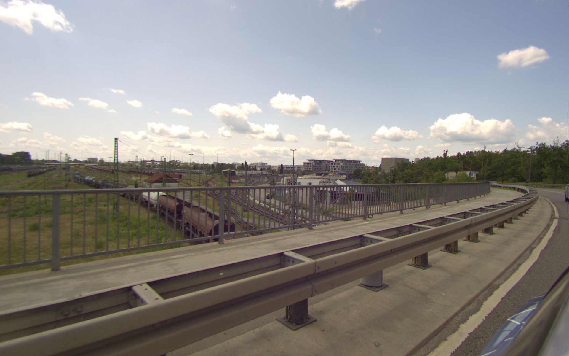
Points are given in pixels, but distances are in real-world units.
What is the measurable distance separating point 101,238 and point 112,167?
16308 millimetres

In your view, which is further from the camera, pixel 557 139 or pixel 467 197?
pixel 557 139

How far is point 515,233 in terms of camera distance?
731 cm

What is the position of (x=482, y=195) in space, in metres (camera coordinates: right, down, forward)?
(13.85, 1.34, 20.18)

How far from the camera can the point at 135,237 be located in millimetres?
38946

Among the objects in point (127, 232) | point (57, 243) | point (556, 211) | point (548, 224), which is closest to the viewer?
point (548, 224)

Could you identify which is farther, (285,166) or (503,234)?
(285,166)

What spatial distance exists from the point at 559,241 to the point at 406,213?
12.8 ft

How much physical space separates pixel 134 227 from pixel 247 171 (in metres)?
29.0

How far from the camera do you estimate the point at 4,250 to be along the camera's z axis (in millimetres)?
32784

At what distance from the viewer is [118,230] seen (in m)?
42.4

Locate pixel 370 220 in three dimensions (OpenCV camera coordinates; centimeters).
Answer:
(251, 125, 825)

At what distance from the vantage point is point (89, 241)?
37.8 metres

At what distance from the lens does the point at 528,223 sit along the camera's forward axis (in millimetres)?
9116

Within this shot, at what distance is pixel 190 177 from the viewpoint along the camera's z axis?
7292 centimetres

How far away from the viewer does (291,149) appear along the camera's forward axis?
4205cm

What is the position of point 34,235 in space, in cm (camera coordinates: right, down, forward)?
(-3381, 800, 4042)

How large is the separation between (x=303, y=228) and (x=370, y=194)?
42882 millimetres

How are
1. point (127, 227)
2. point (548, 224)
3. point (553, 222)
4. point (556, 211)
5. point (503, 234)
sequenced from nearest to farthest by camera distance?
point (503, 234) < point (548, 224) < point (553, 222) < point (556, 211) < point (127, 227)

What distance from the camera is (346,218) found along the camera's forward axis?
769cm

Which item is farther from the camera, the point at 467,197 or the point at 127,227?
the point at 127,227

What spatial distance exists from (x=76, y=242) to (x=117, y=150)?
750 inches

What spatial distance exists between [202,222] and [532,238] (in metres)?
31.9
